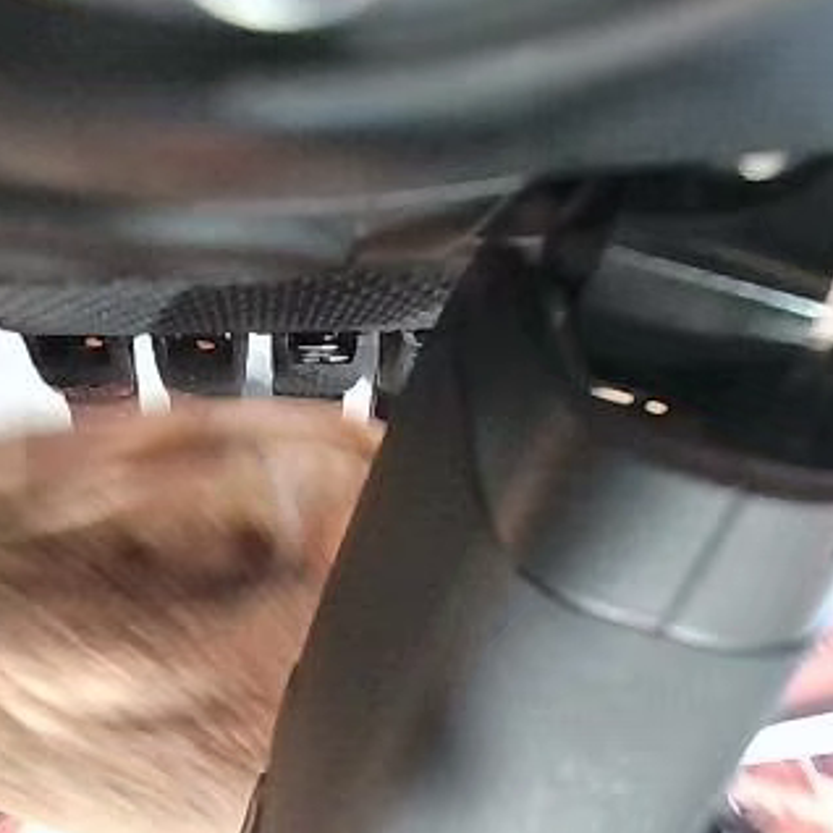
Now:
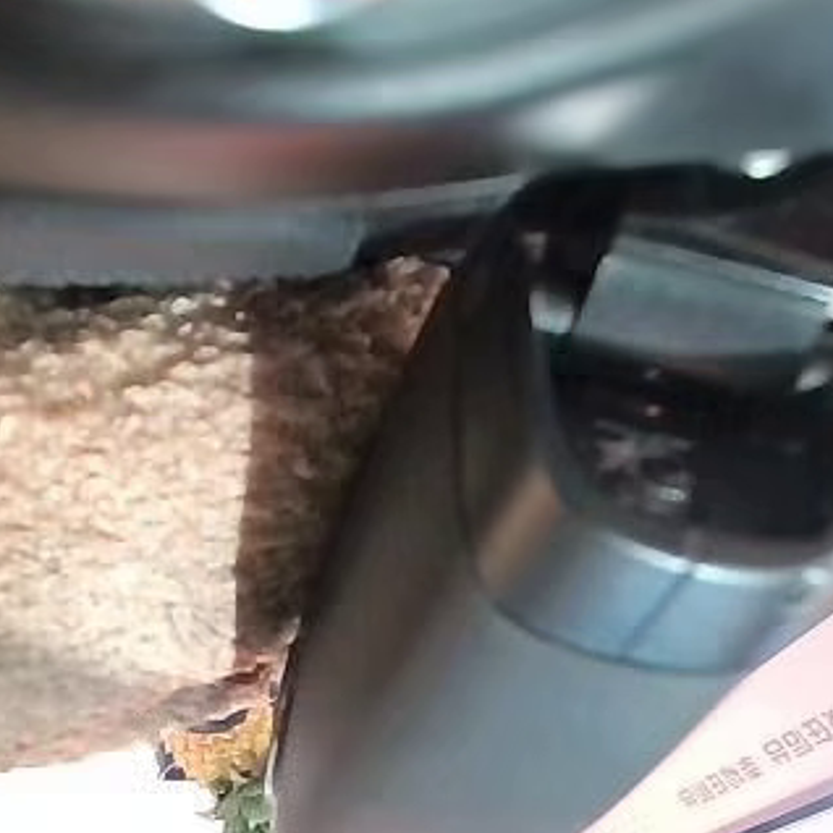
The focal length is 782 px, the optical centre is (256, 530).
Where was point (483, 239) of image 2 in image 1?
on the gripper
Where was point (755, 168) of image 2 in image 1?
on the gripper
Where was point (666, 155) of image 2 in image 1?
on the gripper
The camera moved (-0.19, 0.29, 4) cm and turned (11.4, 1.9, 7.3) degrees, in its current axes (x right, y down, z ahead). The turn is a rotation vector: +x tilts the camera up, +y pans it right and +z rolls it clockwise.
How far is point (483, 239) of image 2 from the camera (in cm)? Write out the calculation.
In image 1: it moves with the camera, so can't triangulate
Estimated depth ~ 6.4 cm
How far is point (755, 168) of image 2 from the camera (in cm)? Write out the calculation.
In image 1: it moves with the camera, so can't triangulate
Estimated depth ~ 5.4 cm
